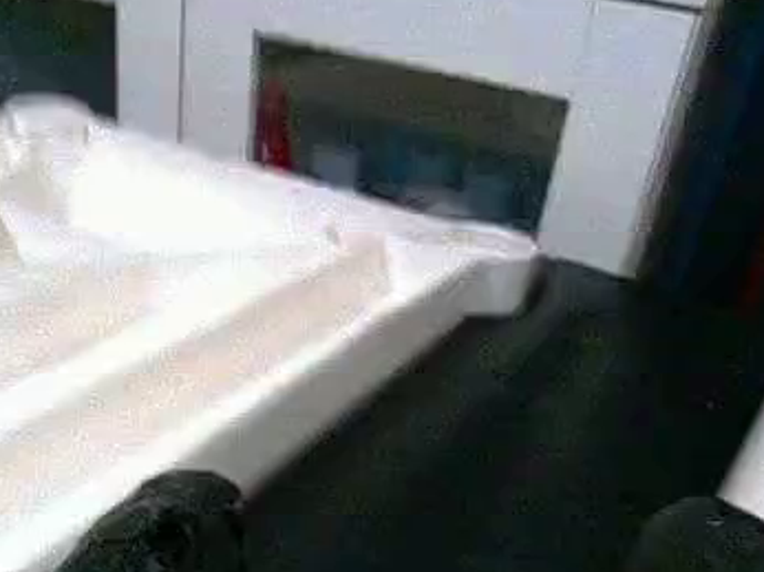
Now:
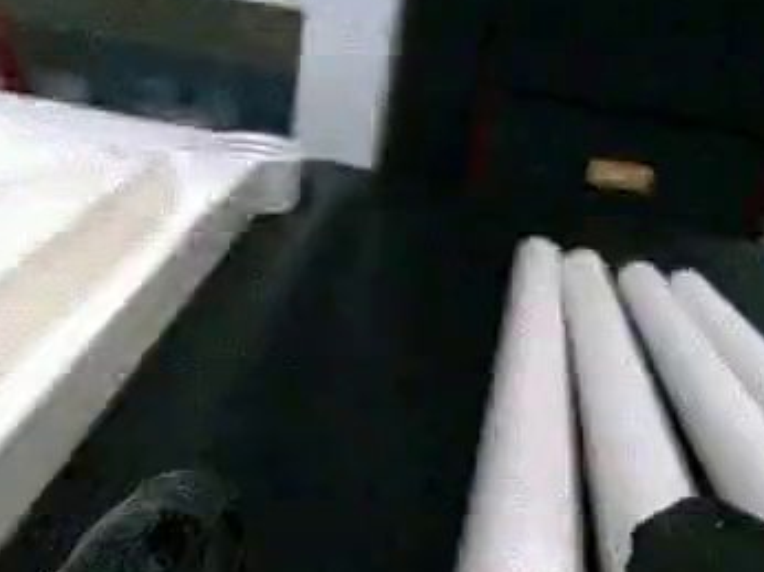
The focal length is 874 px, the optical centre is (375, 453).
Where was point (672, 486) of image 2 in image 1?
out of view
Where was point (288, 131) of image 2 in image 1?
[535, 226]
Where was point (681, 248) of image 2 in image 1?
out of view
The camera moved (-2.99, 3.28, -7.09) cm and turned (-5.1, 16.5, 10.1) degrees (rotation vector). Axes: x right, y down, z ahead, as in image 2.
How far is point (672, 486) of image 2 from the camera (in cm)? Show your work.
Match in image 1: out of view, so can't triangulate
Depth ≈ 29.3 cm
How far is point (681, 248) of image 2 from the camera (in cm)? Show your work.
Match in image 1: out of view, so can't triangulate
Depth ≈ 64.8 cm
